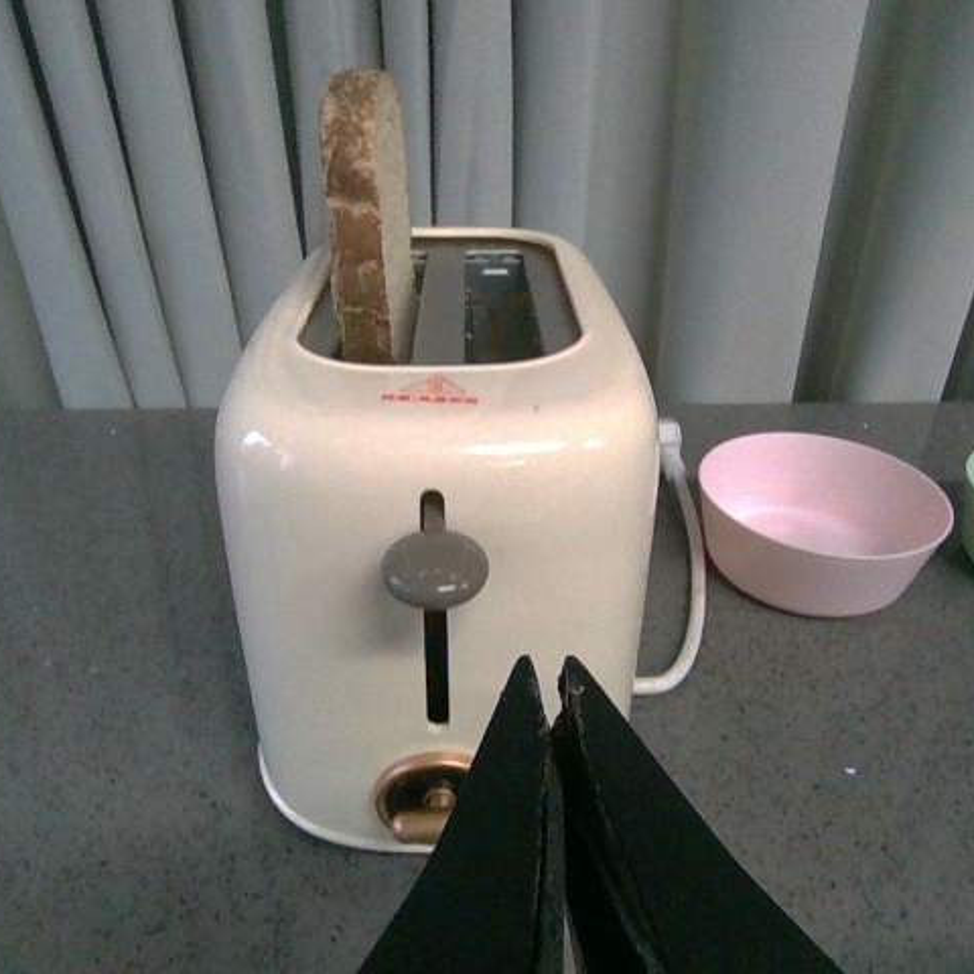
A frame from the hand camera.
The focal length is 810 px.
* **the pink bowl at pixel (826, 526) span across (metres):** 0.111
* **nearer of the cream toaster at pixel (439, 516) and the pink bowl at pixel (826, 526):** cream toaster
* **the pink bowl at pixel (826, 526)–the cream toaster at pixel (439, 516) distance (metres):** 0.326
